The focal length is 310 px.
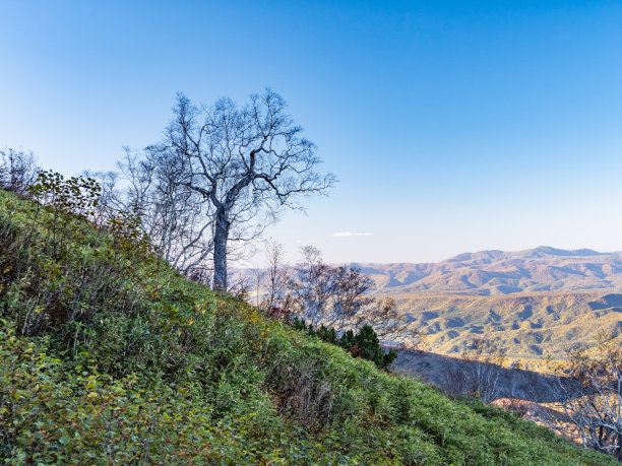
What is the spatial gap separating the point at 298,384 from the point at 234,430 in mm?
2291

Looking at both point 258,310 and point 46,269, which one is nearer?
point 46,269

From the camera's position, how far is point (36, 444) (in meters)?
2.39

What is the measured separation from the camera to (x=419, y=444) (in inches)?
202

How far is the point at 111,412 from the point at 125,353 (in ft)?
5.43

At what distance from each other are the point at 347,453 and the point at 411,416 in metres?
2.43

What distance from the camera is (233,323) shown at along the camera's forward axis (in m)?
6.36

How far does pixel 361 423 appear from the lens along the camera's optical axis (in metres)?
5.34

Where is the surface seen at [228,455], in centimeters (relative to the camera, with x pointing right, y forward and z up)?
(-73, 279, -197)

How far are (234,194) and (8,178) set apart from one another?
899 centimetres

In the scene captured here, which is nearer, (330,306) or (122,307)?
(122,307)

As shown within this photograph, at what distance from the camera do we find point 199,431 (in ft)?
9.78

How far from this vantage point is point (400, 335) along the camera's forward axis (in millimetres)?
26672

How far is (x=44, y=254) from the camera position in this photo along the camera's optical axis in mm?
4684

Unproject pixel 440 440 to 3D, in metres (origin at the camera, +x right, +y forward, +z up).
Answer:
(2.46, 5.97, -3.93)

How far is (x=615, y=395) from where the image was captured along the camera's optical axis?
23.9 m

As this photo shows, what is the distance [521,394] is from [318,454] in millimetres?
46594

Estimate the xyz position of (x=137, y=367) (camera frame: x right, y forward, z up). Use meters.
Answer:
(-2.37, 4.30, -1.83)

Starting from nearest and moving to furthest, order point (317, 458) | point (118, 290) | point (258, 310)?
1. point (317, 458)
2. point (118, 290)
3. point (258, 310)

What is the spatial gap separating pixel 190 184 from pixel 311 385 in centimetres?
1418

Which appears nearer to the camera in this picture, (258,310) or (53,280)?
(53,280)

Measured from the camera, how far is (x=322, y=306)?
24.7 metres

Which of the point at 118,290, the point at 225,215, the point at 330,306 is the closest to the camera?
the point at 118,290
